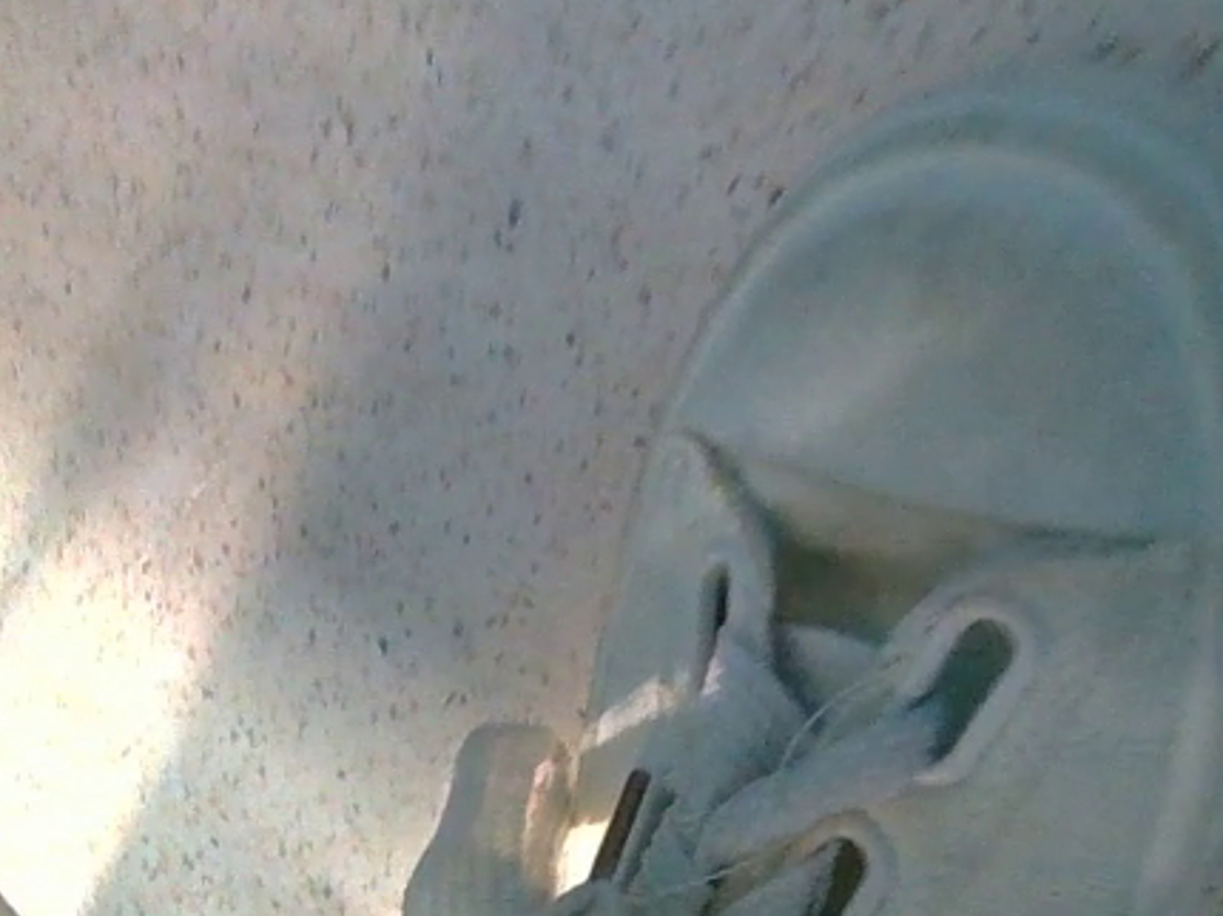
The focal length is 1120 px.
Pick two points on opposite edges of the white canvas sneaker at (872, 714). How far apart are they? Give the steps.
Physical size ≈ 8.6 cm
Edge pixels: (620, 587), (1201, 882)
Apparent size = √((1201 − 620)² + (882 − 587)²) = 652 px
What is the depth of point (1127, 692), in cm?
12.1
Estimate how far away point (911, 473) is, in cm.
12.7
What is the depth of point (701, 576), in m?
0.15
